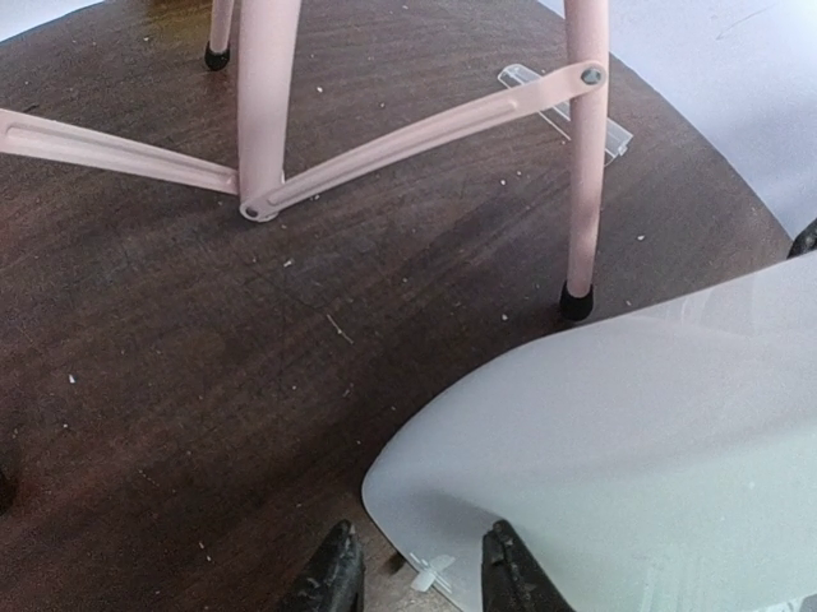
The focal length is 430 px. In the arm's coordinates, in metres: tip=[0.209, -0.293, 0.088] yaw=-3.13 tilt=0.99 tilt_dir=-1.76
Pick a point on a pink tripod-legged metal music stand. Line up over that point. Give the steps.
Pink tripod-legged metal music stand: pixel (268, 19)
Going straight down, the gripper lands at: (368, 544)
Offset right in the picture ≈ -0.064 m
Offset up in the picture ≈ 0.128 m
Picture right, in the arm's axes = (cos(yaw), sin(yaw)) = (cos(-3.13), sin(-3.13)) = (-1.000, -0.012)
Picture up, in the arm's axes = (-sin(yaw), cos(yaw)) = (0.012, -1.000)
Move = offset right · picture right + offset up · picture up = -0.064 · (-1.000, -0.012) + 0.128 · (0.012, -1.000) = (0.066, -0.127) m
Goal = tip + move = (0.209, -0.293) + (0.066, -0.127) = (0.275, -0.420) m
Distance to move = √(0.066² + (-0.127)²) = 0.143 m
Lined up to begin with (within 0.02 m)? 0.143 ≥ 0.02, so no
